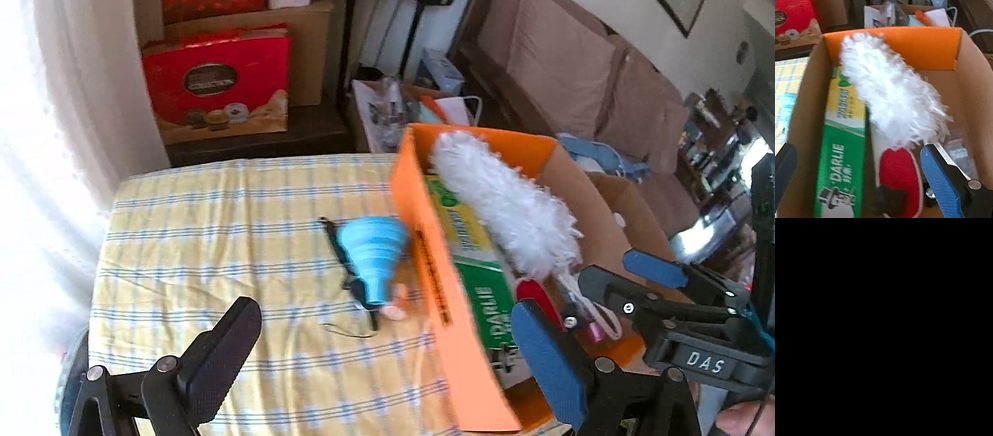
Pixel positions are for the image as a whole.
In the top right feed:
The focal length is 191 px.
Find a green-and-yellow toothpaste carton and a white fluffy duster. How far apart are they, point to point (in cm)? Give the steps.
Green-and-yellow toothpaste carton: pixel (843, 154), depth: about 22.6 cm
White fluffy duster: pixel (891, 89), depth: about 21.9 cm
Difference across the image: about 9.8 cm
Depth difference = 22.6 - 21.9 = 0.7 cm
Total distance = sqrt(difference across the image^2 + depth difference^2) = sqrt(9.8^2 + 0.7^2) = 9.8 cm
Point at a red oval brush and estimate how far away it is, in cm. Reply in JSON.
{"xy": [899, 176], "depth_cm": 21.8}
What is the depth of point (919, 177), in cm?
21.2
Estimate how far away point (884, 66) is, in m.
0.244
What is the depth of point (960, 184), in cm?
6.9
